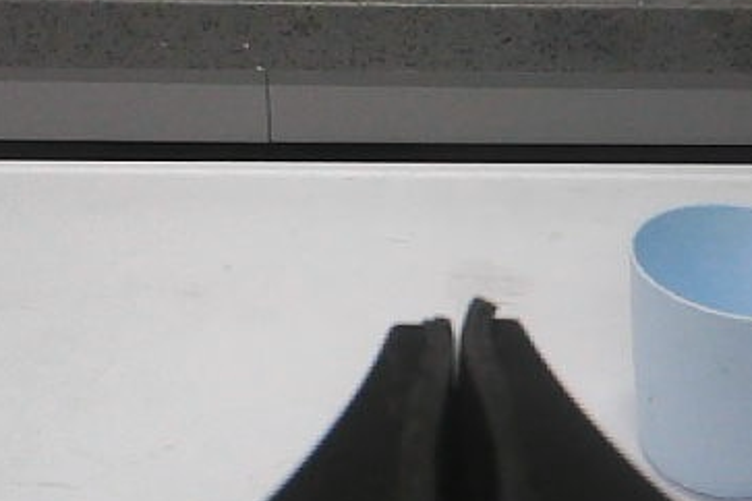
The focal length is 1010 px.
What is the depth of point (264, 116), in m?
0.59
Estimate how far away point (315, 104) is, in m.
0.59
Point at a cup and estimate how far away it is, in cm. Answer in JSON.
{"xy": [742, 348], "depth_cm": 31.7}
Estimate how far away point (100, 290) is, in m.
0.47
